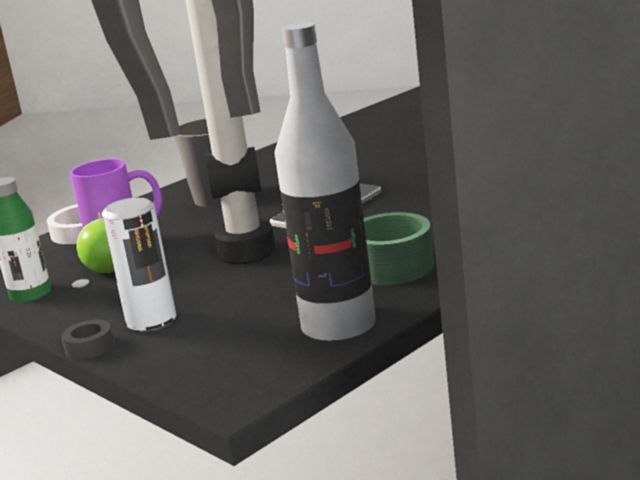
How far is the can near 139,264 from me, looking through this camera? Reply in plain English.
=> Along the camera's viewing axis, the can near 139,264 is 104 centimeters out.
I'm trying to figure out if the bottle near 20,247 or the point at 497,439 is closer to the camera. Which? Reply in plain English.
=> Of the bottle near 20,247 and the point at 497,439, the lower depth value goes to the point at 497,439.
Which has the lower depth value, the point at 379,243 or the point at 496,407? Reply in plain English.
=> From the camera's viewpoint, the closer of the point at 379,243 and the point at 496,407 is the point at 496,407.
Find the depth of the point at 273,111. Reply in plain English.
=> The distance between the lens and the point at 273,111 is 454 centimeters.
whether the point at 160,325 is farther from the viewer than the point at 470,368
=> Yes
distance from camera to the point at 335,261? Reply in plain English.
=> The z-distance from the camera to the point at 335,261 is 97 centimeters.
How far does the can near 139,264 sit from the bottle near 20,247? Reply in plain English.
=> From the bottle near 20,247 to the can near 139,264 it is 20 centimeters.
